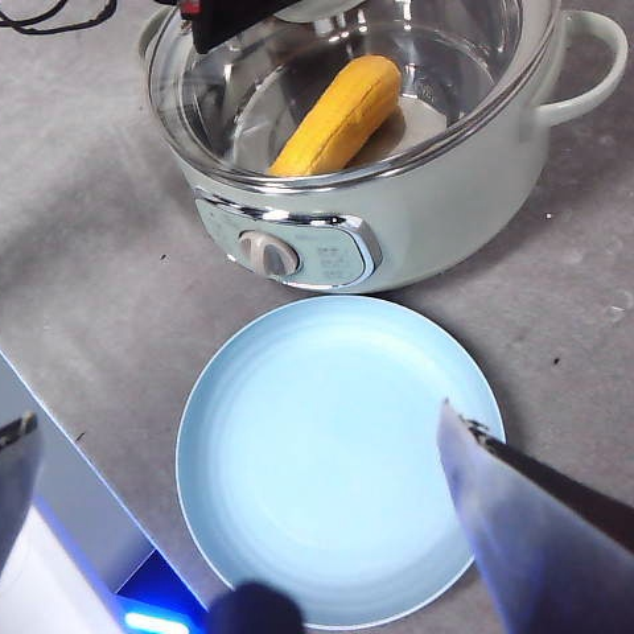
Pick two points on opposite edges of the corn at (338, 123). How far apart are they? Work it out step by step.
True span ≈ 4.2 cm
Edges: (315, 105), (364, 143)
Span in the image = sqrt((364 - 315)^2 + (143 - 105)^2) = 62 px
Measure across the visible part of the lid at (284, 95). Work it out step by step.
True span ≈ 21.3 cm
Edges: (153, 101), (517, 87)
Span in the image = sqrt((517 - 153)^2 + (101 - 87)^2) = 364 px
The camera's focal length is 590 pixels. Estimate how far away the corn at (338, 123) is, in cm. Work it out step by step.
Distance = focal length * true span / span in the image = 590 * 4.2 / 62 = 40.0 cm
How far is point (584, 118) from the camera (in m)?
0.42
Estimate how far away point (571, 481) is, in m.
0.10
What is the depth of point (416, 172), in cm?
29.9
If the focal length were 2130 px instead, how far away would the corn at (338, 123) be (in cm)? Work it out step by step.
Distance = focal length * true span / span in the image = 2130 * 4.2 / 62 = 144.3 cm
